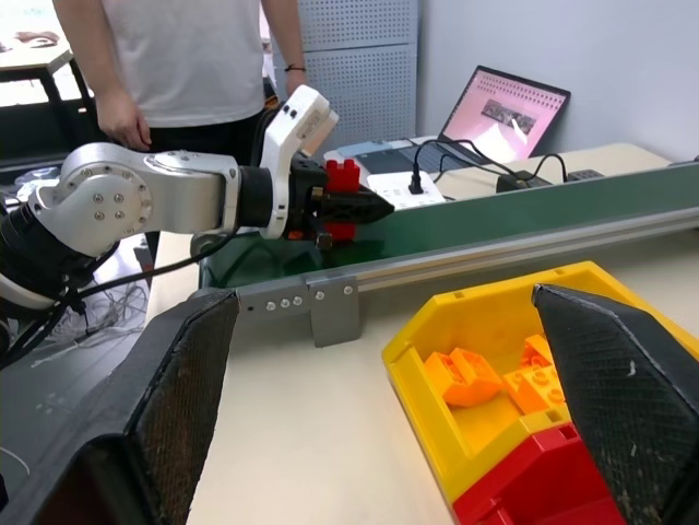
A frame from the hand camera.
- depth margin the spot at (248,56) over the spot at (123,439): 0.932 m.
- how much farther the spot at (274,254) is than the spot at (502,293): 0.073 m.
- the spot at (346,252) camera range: 0.389 m.
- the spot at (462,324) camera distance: 0.321 m.
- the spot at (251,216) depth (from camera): 0.349 m.
